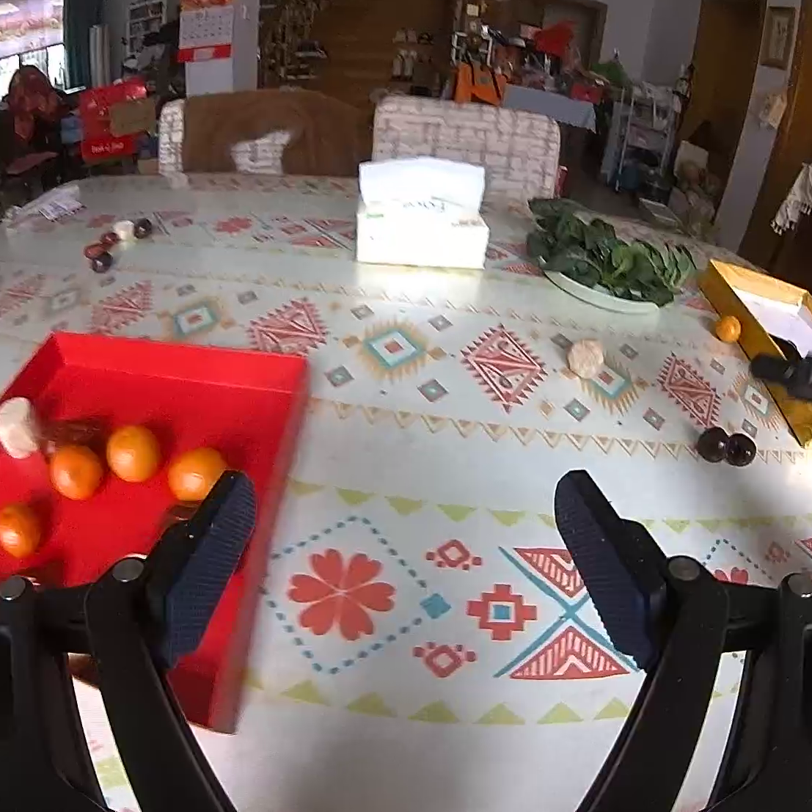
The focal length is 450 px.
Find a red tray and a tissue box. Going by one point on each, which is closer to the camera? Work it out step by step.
Red tray: pixel (238, 403), depth: about 30.0 cm
Tissue box: pixel (434, 234), depth: about 45.3 cm
Compare the depths: 30.0 < 45.3
Closer: red tray
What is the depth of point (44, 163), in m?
2.201
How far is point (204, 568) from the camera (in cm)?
7.6
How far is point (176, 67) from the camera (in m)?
2.054
